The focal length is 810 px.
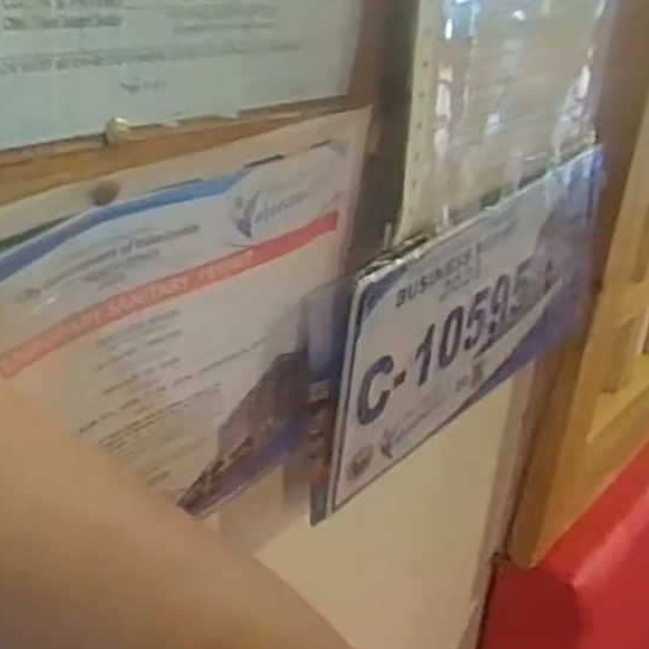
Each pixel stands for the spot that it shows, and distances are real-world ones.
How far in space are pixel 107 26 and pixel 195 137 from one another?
0.05 m

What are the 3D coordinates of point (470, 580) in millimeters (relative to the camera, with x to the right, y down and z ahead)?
(133, 235, 735)

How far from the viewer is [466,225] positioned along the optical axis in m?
0.41

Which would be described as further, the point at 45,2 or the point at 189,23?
the point at 189,23

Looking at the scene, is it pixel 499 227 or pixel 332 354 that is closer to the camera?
pixel 332 354

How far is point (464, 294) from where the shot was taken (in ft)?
1.43

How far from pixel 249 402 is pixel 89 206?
0.14 metres

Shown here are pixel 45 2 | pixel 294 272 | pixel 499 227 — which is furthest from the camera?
pixel 499 227

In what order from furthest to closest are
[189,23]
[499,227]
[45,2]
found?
[499,227], [189,23], [45,2]

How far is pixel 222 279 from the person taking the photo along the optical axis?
30.7 centimetres

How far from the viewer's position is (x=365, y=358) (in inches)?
14.61

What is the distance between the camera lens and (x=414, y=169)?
1.147 feet

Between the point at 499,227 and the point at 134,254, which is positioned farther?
the point at 499,227

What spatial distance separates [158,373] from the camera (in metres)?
0.30

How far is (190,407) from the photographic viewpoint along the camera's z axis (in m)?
0.33

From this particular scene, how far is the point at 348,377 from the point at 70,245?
155mm

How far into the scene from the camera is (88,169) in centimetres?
24.7

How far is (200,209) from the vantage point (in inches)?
11.18

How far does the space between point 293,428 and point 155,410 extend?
85 mm

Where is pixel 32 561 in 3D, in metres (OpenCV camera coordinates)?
(-0.062, 0.050, 0.172)

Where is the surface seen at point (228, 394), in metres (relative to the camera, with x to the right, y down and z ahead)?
(-0.040, 0.029, 0.340)

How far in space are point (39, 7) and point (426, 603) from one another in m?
0.72

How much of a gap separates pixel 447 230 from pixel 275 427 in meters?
0.12
